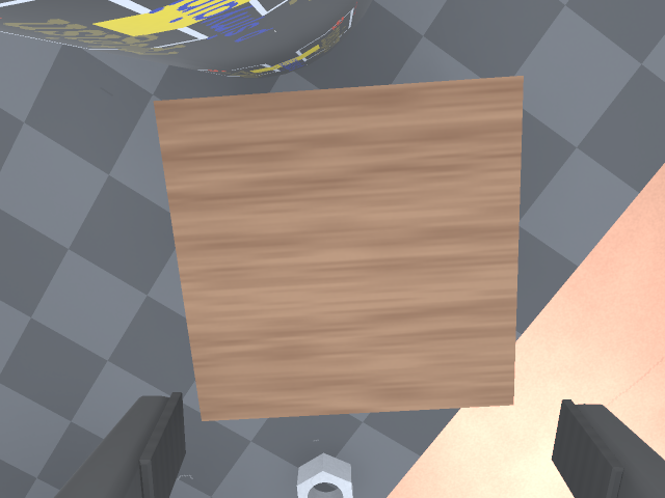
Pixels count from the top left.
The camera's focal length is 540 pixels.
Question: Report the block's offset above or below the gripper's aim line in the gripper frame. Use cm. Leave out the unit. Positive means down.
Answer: -3.5

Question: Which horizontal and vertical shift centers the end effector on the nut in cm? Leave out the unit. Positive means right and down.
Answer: (-0.9, +4.8)

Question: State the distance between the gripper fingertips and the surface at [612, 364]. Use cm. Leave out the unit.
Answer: 9.3

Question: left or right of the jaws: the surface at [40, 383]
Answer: left

